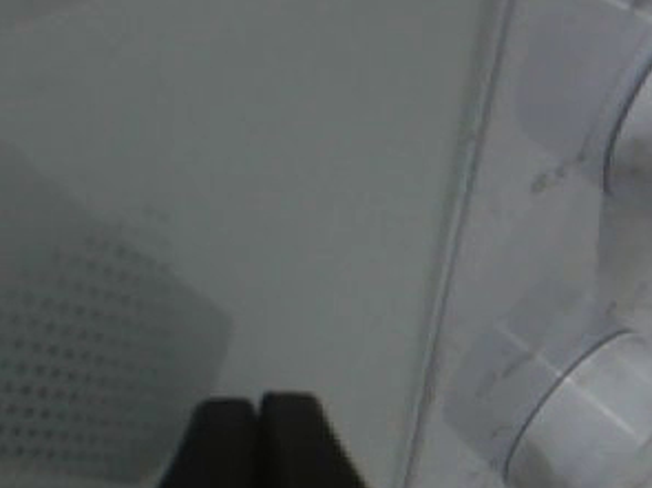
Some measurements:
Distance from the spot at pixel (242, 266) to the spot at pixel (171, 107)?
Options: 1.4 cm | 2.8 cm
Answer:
2.8 cm
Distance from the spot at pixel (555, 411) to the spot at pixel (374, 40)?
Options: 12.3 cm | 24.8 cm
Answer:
12.3 cm
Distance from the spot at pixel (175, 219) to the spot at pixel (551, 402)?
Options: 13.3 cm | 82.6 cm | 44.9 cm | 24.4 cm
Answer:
13.3 cm
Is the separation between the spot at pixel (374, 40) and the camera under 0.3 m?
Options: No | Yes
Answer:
Yes
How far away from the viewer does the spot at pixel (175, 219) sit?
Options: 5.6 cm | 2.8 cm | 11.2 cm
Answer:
11.2 cm
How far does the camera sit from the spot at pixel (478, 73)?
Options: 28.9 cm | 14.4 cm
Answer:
14.4 cm
